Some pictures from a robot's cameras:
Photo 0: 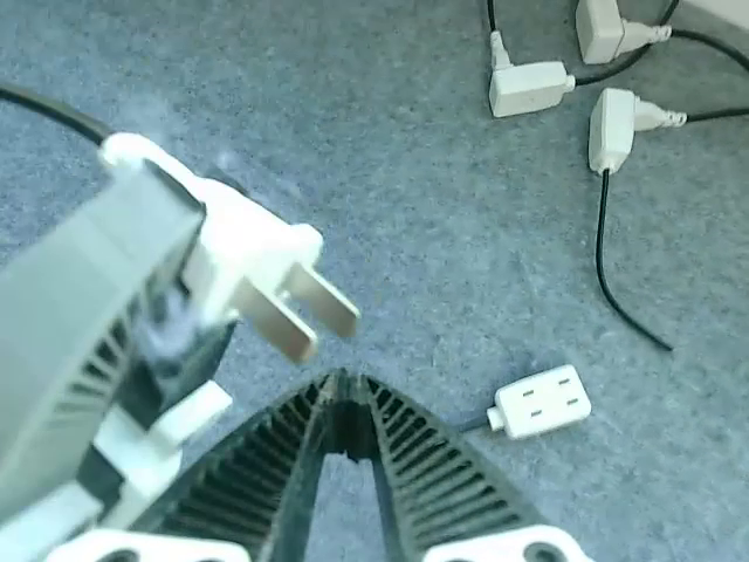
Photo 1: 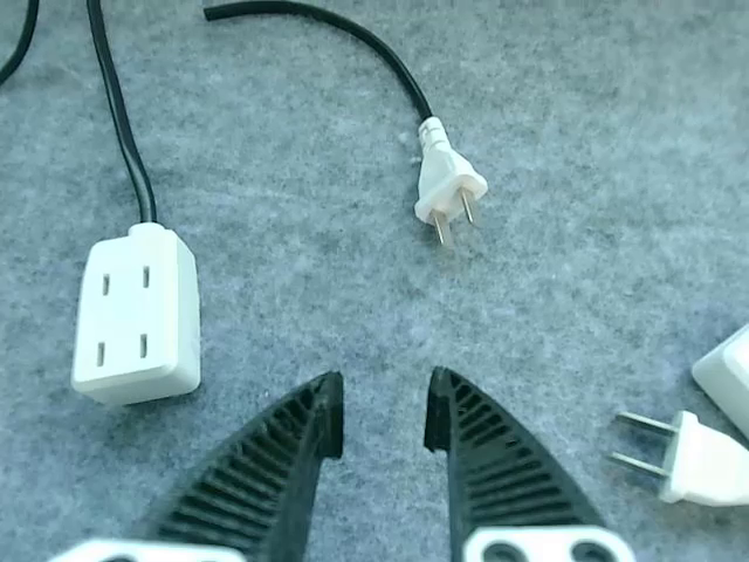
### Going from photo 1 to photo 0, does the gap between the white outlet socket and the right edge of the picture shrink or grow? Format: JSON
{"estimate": "shrink"}

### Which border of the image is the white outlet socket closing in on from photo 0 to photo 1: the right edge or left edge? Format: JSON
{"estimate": "left edge"}

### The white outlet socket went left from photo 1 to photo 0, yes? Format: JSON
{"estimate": "no"}

